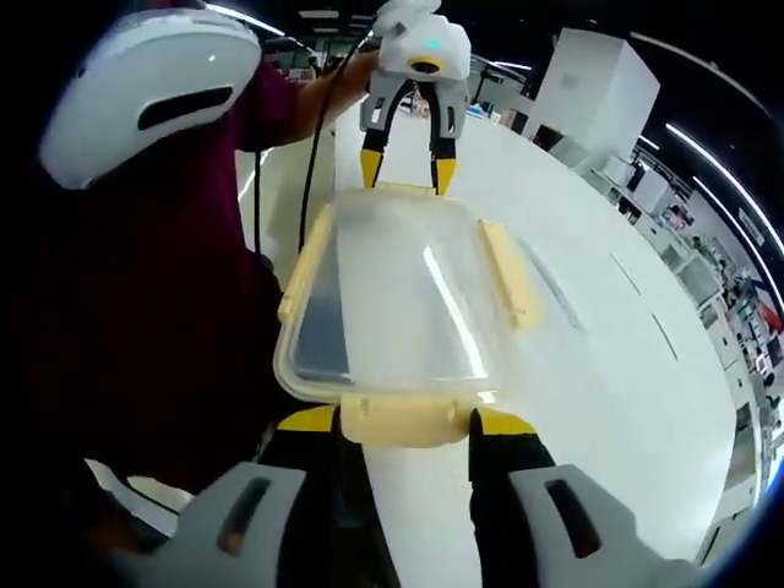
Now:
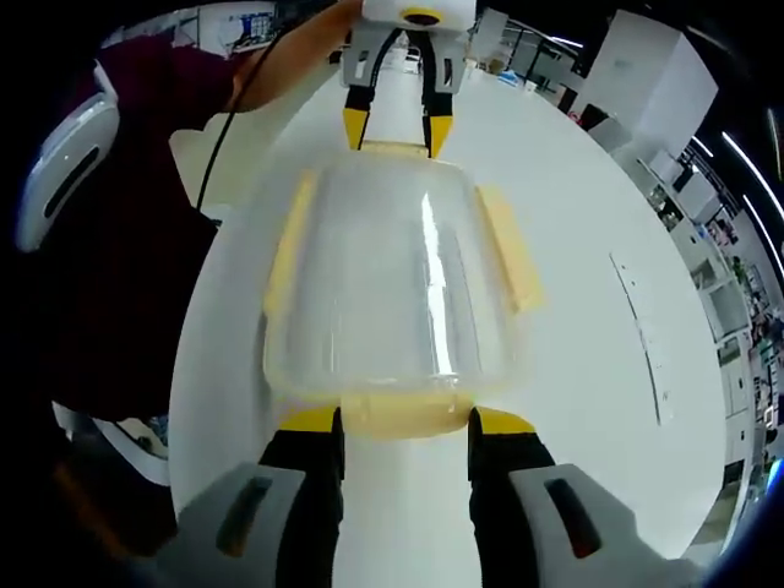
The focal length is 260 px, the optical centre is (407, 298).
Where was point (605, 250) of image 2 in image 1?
[606, 251]
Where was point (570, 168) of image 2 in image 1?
[560, 191]
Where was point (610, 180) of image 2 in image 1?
[586, 196]
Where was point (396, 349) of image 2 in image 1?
[547, 325]
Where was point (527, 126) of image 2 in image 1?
[516, 159]
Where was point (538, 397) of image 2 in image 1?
[615, 344]
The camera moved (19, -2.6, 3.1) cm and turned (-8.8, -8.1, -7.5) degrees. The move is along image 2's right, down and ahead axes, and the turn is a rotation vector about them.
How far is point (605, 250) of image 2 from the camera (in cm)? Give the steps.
Same point in image 1: (606, 251)
Lens distortion: too large to triangulate
Depth by eye ≈ 33.5 cm
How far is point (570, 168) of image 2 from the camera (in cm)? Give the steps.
Same point in image 1: (560, 191)
Lens distortion: too large to triangulate
Depth by eye ≈ 47.7 cm
